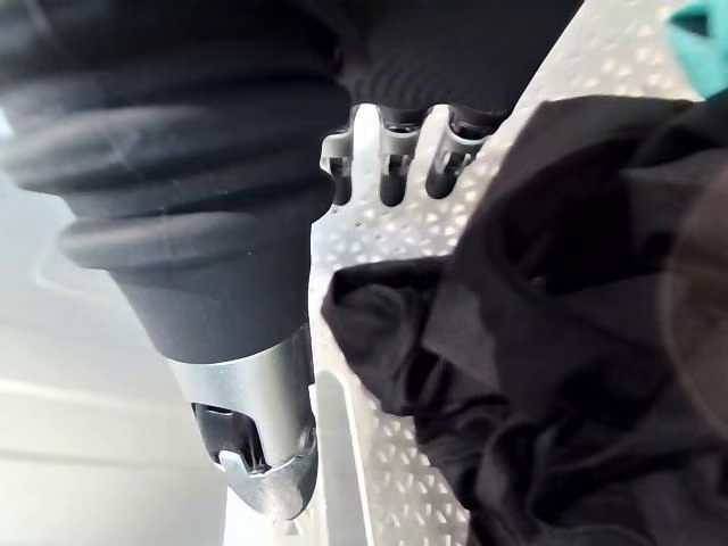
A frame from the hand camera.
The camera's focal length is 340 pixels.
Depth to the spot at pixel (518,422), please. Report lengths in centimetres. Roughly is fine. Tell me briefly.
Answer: From where the picture was taken, the spot at pixel (518,422) is about 13cm away.
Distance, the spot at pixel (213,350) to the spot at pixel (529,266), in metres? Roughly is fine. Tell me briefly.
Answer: Straight-line distance, the spot at pixel (213,350) to the spot at pixel (529,266): 0.14m.
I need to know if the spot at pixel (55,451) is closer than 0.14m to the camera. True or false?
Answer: false
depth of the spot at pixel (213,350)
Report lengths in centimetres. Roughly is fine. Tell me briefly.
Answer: The spot at pixel (213,350) appears at a camera distance of 7cm.
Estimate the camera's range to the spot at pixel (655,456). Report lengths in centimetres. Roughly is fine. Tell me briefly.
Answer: Looking through the camera, the spot at pixel (655,456) is about 13cm away.
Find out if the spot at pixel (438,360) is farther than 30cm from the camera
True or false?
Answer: false
